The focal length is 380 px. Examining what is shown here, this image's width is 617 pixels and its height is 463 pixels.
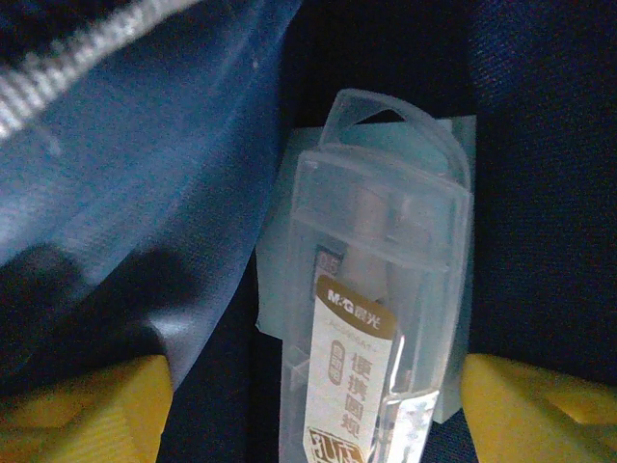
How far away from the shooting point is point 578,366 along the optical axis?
0.261 feet

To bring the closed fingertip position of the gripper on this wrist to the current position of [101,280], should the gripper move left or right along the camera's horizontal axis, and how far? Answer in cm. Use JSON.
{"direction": "left", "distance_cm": 4.8}

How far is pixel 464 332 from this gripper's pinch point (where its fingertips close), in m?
0.04

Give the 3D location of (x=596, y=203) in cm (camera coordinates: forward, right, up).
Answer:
(7.5, 5.7, 0.6)

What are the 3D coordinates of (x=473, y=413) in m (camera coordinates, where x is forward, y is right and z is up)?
(0.087, 0.038, -0.041)

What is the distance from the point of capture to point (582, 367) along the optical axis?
79 mm

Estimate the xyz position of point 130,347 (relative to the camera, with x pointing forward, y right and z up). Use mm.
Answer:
(91, -44, -27)

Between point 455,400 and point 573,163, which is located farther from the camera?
point 455,400

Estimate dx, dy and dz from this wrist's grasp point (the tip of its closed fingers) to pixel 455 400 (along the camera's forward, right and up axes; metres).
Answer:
(0.006, 0.037, -0.009)

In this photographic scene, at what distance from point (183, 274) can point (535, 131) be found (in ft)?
0.30

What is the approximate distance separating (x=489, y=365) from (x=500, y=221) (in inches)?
1.33

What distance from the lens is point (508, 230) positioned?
0.293 feet

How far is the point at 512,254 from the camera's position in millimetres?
89

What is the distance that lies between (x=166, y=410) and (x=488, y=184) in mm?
97

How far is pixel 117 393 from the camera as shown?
0.234 feet

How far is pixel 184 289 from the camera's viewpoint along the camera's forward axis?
9.9cm

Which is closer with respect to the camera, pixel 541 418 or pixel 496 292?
pixel 541 418

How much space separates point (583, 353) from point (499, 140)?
5.1 cm

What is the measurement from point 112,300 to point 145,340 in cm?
1.3

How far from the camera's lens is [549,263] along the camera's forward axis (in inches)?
3.26

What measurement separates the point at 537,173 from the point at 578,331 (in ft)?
0.12

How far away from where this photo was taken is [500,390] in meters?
0.07

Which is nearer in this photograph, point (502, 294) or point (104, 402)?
point (104, 402)

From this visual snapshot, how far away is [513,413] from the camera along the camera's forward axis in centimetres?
7.1
